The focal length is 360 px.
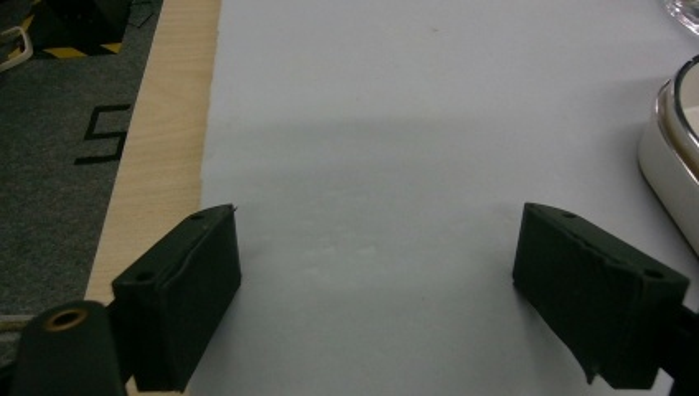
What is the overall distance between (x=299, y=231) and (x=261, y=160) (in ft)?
0.101

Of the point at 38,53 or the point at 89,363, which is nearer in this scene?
the point at 89,363

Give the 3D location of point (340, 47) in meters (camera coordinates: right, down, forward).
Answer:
(-0.004, -0.064, 0.151)

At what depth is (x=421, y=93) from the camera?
0.137m

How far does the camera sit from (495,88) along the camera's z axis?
0.138 metres

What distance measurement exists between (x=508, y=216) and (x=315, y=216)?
2.38 inches

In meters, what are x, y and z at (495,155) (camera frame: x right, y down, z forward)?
(0.050, -0.015, 0.123)

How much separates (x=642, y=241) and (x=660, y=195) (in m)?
0.016

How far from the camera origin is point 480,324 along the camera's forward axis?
9.6 centimetres

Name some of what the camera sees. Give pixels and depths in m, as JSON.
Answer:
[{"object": "pale blue mat", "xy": [396, 106], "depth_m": 0.135}]

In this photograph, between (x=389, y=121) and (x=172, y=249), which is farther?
(x=389, y=121)

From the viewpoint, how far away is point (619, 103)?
0.134 meters

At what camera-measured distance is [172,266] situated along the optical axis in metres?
0.064

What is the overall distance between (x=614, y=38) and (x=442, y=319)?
0.475 feet

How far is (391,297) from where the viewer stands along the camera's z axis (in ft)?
0.329

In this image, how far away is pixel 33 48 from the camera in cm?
109.2

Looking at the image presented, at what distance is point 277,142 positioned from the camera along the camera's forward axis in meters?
0.128

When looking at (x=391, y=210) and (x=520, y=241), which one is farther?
(x=391, y=210)
